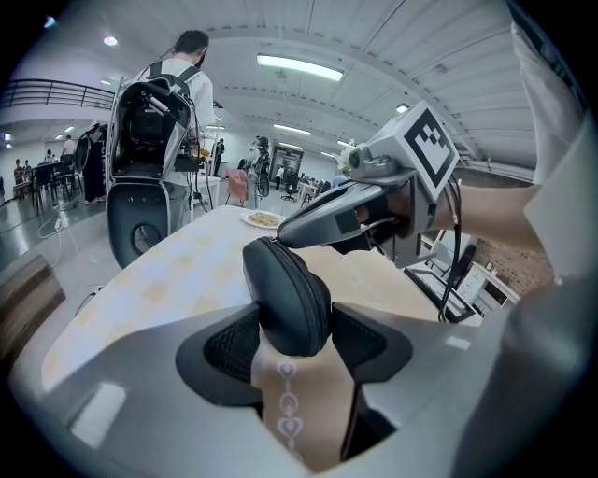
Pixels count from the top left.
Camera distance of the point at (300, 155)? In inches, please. Maybe 175.3in.
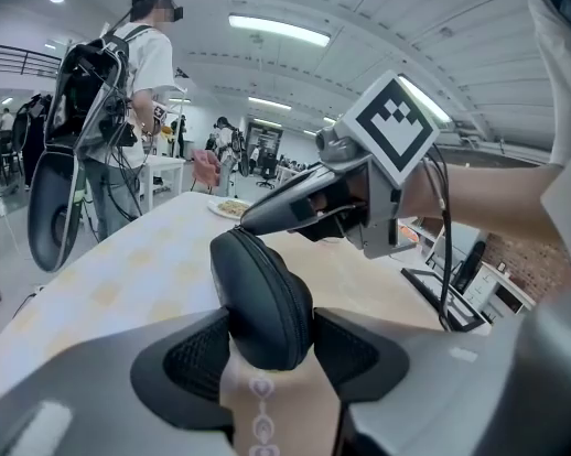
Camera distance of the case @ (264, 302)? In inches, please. Maybe 3.3in.
